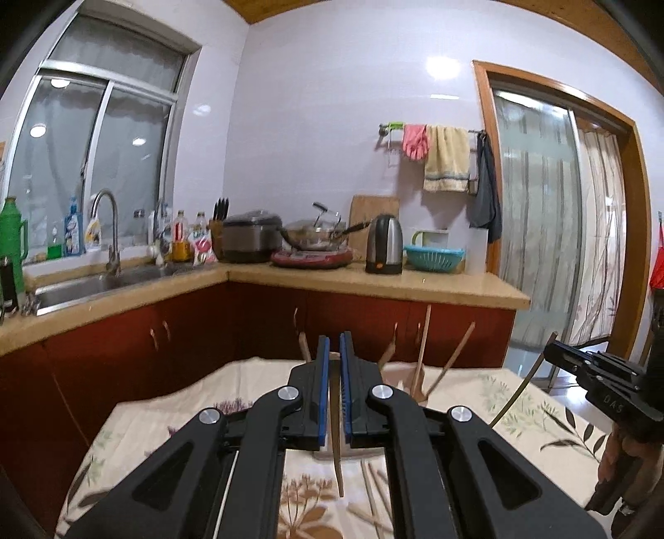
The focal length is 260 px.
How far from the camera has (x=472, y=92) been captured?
1.00 meters

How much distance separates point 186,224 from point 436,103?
1.52m

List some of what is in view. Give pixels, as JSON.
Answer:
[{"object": "thin brown wooden chopstick", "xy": [337, 456]}]

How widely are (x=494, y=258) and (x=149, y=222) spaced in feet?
6.06

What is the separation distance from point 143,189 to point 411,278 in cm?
155.7

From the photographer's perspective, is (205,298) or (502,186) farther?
(502,186)

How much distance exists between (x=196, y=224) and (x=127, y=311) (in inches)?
30.41

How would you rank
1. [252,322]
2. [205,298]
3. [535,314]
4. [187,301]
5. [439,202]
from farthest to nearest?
[535,314], [439,202], [252,322], [205,298], [187,301]

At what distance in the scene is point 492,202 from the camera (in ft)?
3.35

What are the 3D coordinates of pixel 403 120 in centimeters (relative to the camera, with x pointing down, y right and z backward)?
(-88.3, 38.7, -118.0)

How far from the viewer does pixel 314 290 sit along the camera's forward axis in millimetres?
883

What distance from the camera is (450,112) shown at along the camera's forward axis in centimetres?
108.2

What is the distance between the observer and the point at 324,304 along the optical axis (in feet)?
2.89

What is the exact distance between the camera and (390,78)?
3.753 ft

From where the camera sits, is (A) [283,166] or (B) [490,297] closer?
(B) [490,297]

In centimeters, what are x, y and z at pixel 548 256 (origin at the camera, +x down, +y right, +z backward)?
(-15.4, 145.1, -125.4)

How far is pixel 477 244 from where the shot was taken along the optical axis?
99.3 centimetres

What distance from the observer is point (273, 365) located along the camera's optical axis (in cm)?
67.2
